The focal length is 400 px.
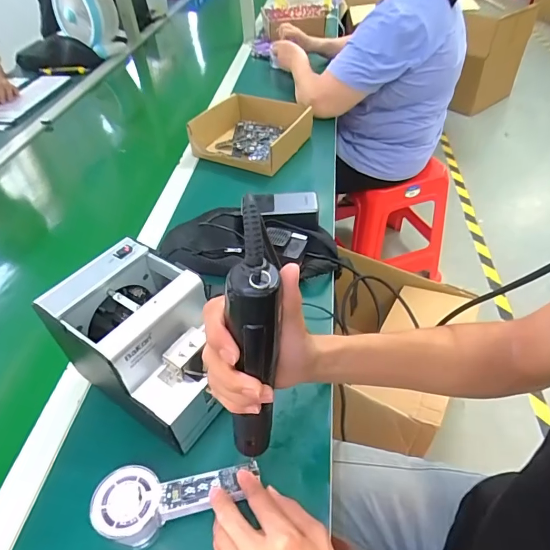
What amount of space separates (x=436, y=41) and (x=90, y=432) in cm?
106.0

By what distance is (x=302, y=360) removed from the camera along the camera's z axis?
32.2 centimetres

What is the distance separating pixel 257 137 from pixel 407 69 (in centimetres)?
40.5

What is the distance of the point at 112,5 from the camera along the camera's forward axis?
1577mm

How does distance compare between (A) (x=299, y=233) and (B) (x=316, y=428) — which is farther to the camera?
(A) (x=299, y=233)

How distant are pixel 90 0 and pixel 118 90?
34.1cm

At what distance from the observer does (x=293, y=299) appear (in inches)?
10.85

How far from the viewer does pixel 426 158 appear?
122.1cm

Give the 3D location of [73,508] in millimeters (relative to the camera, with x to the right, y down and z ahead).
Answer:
(-197, 229, 406)

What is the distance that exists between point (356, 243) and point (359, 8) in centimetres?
132.7

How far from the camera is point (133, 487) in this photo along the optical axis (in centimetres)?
37.4

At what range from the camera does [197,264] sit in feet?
2.099

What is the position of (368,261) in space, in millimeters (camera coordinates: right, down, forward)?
(279, -41, 1200)

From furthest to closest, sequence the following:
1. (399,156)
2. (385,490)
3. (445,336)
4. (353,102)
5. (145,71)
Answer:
1. (145,71)
2. (399,156)
3. (353,102)
4. (385,490)
5. (445,336)

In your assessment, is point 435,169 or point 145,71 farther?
point 145,71

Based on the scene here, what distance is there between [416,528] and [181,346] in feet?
1.309

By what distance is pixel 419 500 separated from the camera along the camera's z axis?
0.548 meters

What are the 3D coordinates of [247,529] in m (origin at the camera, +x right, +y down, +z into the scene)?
(-0.023, 0.207, 0.332)

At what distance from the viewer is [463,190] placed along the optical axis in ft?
6.990

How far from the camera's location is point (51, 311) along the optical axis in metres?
0.410

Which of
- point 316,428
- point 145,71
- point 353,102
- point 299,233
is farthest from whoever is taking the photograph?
point 145,71

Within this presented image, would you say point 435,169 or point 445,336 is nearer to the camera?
point 445,336

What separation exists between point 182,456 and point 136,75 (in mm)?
1977
